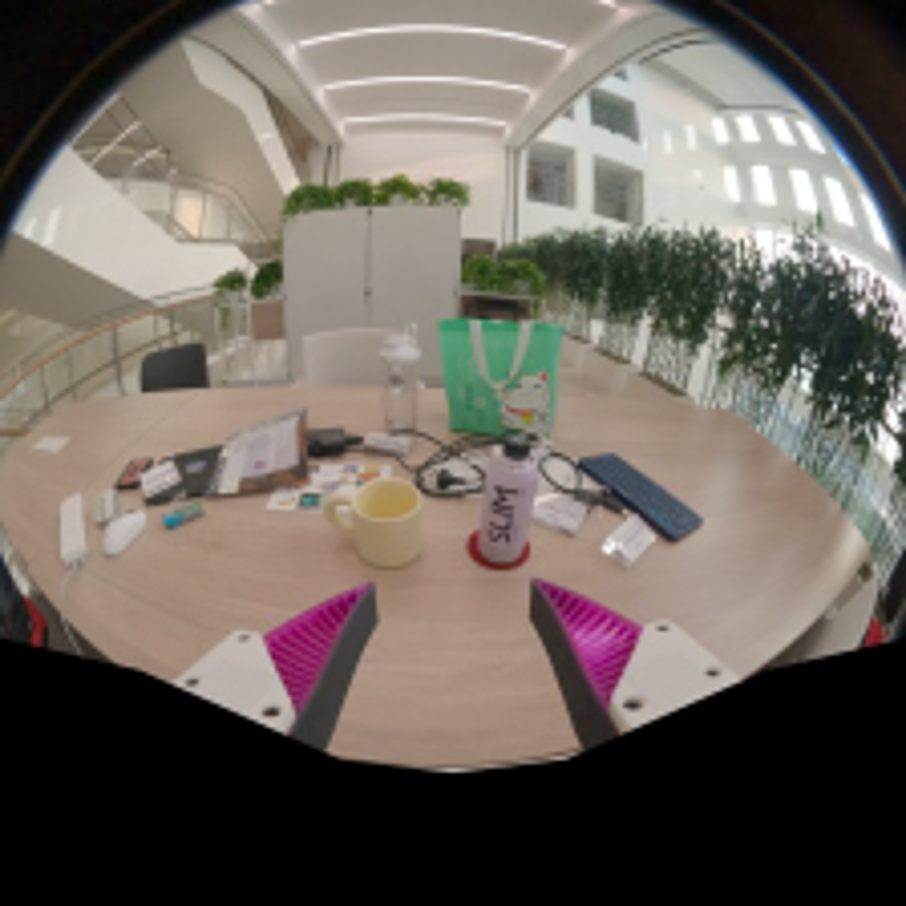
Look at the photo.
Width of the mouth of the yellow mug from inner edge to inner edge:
9cm
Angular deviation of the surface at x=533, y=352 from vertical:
3 degrees
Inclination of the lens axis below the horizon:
29 degrees
